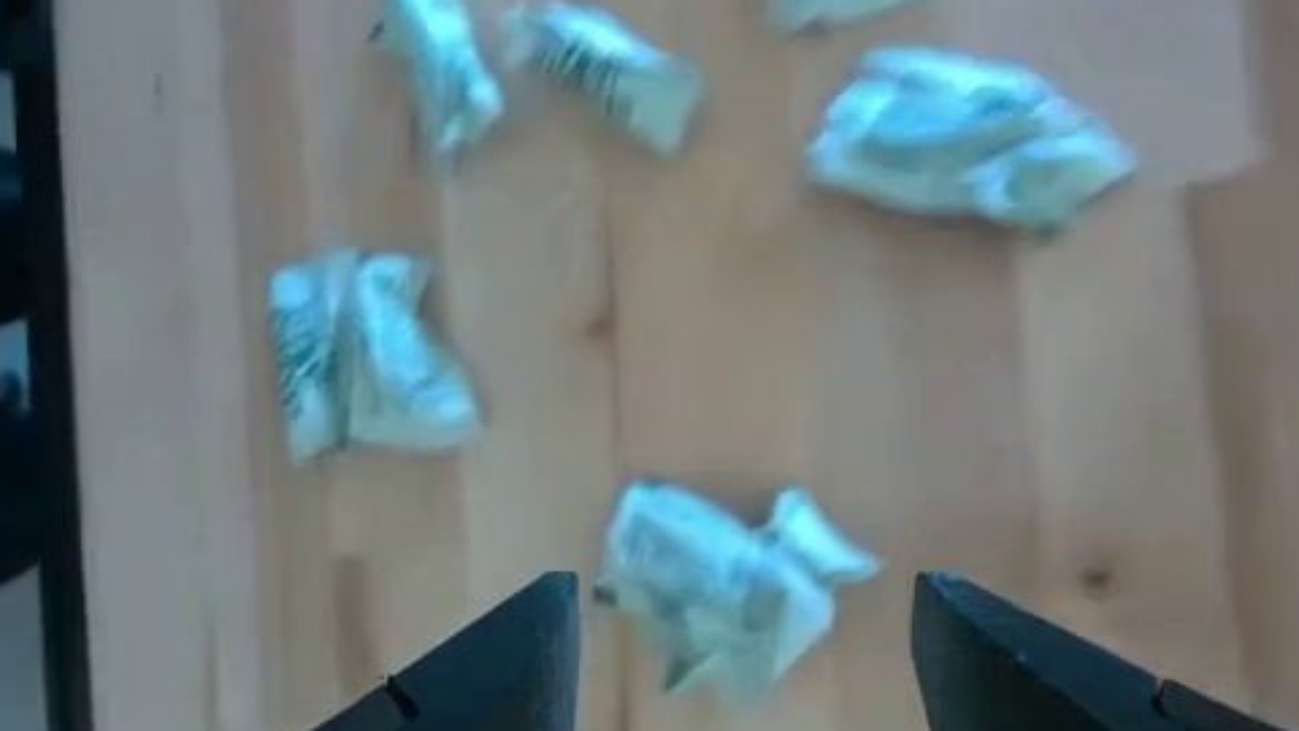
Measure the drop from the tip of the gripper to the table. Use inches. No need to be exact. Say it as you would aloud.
three inches
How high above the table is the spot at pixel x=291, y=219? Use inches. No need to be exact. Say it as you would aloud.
zero inches
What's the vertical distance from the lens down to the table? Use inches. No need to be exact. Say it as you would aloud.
seven inches
